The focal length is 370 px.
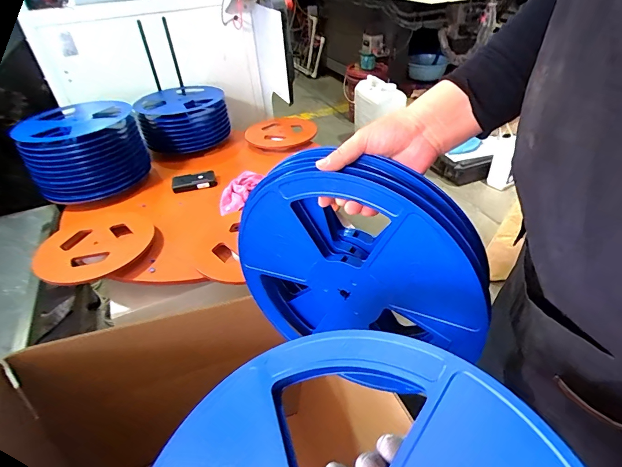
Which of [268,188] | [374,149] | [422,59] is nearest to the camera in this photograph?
[374,149]

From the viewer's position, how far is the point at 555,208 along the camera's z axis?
0.703ft

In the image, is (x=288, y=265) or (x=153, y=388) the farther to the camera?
(x=153, y=388)

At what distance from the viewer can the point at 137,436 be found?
80.8 cm

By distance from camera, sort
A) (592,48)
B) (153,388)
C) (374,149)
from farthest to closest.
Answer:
(153,388)
(374,149)
(592,48)

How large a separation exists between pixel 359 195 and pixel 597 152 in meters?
0.228

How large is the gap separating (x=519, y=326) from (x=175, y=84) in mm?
1475

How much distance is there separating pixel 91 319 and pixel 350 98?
1947 mm

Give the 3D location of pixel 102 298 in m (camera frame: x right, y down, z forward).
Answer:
(-0.773, 0.242, 1.404)

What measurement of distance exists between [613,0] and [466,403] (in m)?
0.232

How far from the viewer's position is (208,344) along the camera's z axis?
0.764 m

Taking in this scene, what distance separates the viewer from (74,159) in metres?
1.049

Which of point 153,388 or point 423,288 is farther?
point 153,388

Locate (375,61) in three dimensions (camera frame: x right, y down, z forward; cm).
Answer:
(41.9, -110.9, 239.5)

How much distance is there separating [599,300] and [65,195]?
1237mm

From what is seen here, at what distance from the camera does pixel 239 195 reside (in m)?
1.080

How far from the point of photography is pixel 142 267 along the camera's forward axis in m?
0.898

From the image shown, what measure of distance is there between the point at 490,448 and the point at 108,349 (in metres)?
0.641

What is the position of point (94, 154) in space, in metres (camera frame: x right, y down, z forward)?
(-0.611, -0.224, 1.063)

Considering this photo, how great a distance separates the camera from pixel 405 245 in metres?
0.391

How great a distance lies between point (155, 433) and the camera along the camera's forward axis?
82.9 centimetres

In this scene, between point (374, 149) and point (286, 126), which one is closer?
point (374, 149)

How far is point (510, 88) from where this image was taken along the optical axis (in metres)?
0.357
